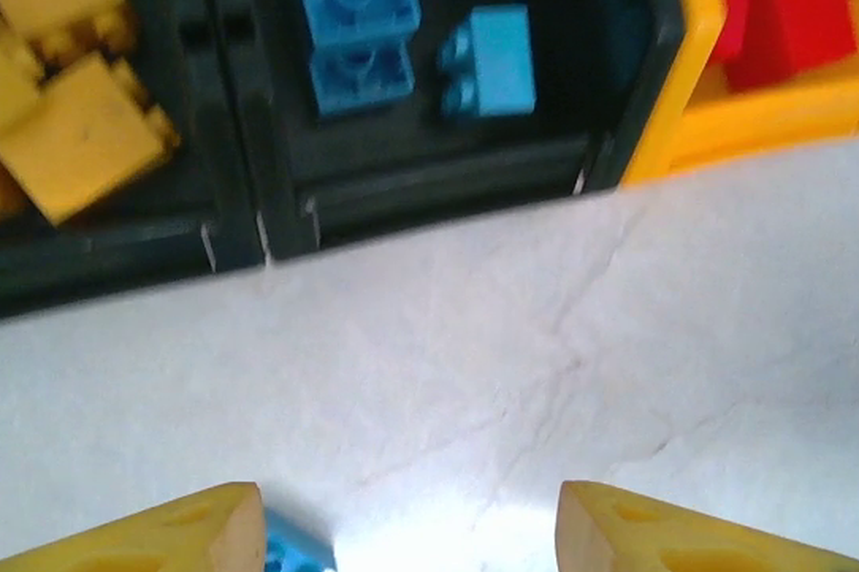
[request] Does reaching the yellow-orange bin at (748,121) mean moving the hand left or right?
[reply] right
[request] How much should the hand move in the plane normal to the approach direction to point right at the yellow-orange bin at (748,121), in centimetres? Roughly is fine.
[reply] 12 centimetres right, then 3 centimetres up
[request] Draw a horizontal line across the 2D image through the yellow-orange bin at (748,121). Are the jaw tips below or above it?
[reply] below
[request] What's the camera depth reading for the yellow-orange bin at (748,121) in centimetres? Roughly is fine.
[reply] 21 centimetres
